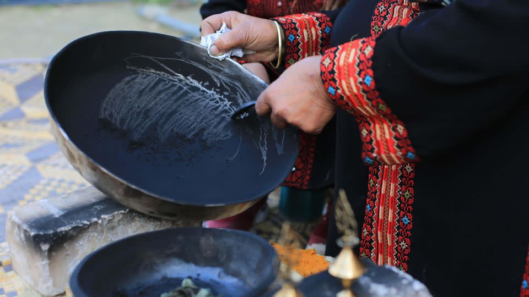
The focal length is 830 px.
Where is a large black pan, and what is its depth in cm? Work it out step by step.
Location: (163, 126)
Edge pixels: (49, 71), (282, 179)
Size in pixels = √((282 - 49)² + (179 - 71)²) = 257 px
Real size ≈ 34.9 cm
Depth = focal length × real size / size in pixels = 830 × 34.9 / 257 = 112.7 cm
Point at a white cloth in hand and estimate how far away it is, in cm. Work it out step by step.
Location: (216, 35)
Edge pixels: (202, 36), (254, 53)
Size in pixels = √((254 - 202)² + (53 - 36)²) = 55 px
Real size ≈ 8.1 cm
Depth = focal length × real size / size in pixels = 830 × 8.1 / 55 = 122.2 cm
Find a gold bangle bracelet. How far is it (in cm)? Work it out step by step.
Location: (280, 46)
Edge pixels: (278, 67), (279, 23)
Size in pixels = √((279 - 278)² + (67 - 23)²) = 44 px
Real size ≈ 7.0 cm
Depth = focal length × real size / size in pixels = 830 × 7.0 / 44 = 132.0 cm
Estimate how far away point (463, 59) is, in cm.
92.5
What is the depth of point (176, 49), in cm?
118.5
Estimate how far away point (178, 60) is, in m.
1.191
